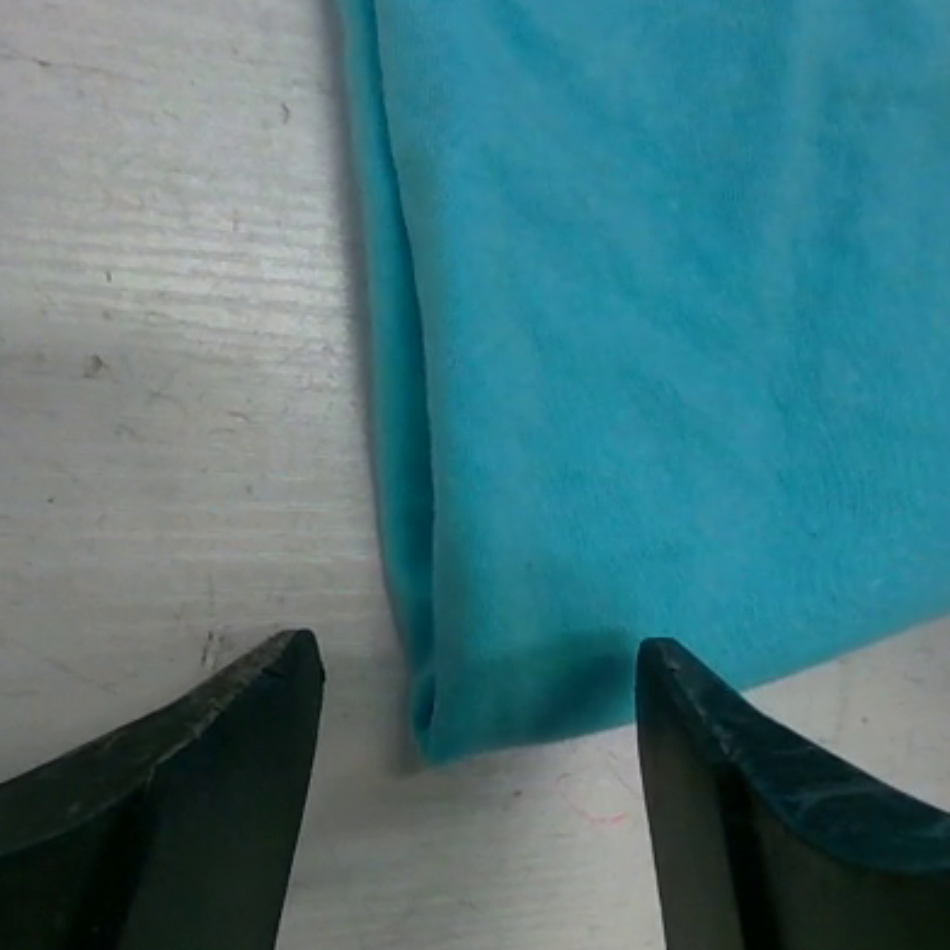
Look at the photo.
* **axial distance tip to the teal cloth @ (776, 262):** 6.3cm
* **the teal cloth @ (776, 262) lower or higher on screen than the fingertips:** higher
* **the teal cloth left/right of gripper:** right
